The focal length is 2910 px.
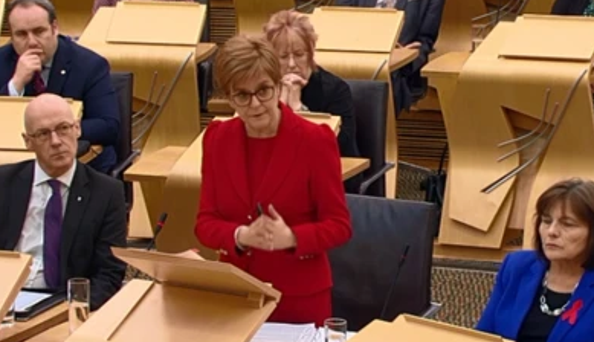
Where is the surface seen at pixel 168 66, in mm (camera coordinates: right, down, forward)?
(-430, -351, 9766)

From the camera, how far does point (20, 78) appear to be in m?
8.20

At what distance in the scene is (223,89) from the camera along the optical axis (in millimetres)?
5544

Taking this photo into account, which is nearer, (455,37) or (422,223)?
(422,223)

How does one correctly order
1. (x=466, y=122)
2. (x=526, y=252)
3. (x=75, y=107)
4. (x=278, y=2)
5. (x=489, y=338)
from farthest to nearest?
(x=278, y=2), (x=466, y=122), (x=75, y=107), (x=526, y=252), (x=489, y=338)

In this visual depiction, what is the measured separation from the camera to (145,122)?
996cm

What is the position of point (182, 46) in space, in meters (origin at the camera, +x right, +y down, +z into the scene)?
(-0.39, -0.42, 9.79)

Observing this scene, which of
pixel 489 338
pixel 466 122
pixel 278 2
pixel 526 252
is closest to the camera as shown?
pixel 489 338

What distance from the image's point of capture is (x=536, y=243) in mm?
5499

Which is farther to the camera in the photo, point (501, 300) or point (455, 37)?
point (455, 37)

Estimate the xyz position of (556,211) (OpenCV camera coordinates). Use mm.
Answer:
(471, 73, 5283)

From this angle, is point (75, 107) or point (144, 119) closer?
point (75, 107)

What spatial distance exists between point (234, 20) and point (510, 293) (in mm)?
7544

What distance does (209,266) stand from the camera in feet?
16.0

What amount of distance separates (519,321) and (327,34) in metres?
4.27

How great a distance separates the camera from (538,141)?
9.14 metres

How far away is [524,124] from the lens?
9.20 meters

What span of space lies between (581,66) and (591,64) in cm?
3

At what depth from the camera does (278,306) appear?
5723 millimetres

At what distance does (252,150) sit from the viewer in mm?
5668

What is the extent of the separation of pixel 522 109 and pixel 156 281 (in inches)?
151

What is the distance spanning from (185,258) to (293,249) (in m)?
0.66

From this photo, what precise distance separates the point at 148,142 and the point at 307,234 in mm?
4816
